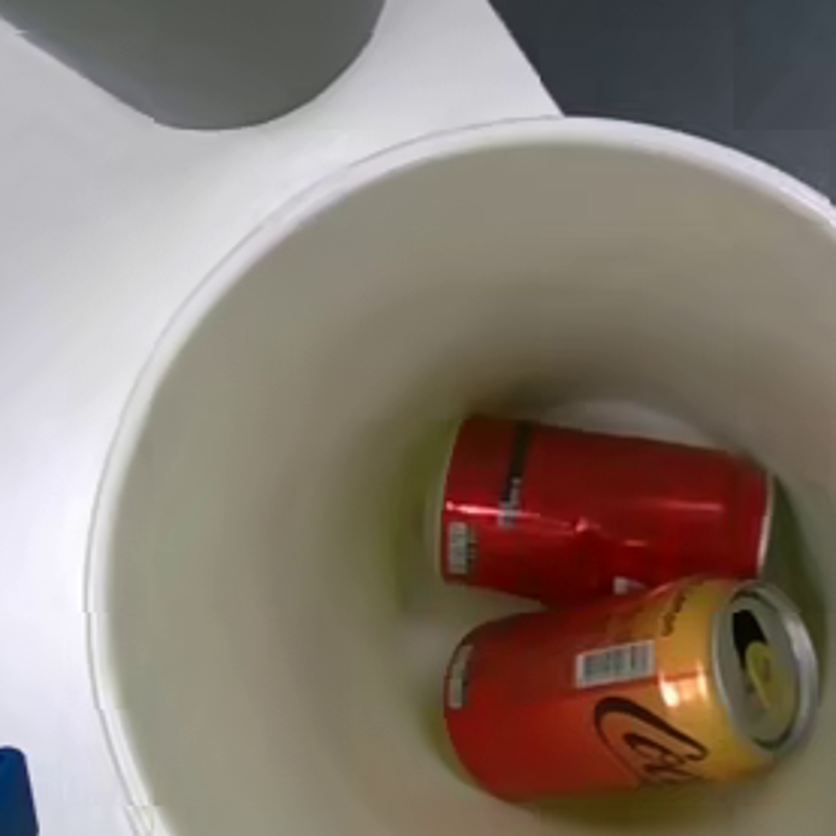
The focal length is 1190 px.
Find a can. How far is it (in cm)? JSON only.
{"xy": [704, 677], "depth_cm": 35.1}
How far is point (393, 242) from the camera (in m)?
0.310
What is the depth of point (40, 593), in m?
0.526
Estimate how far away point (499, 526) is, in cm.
43.0
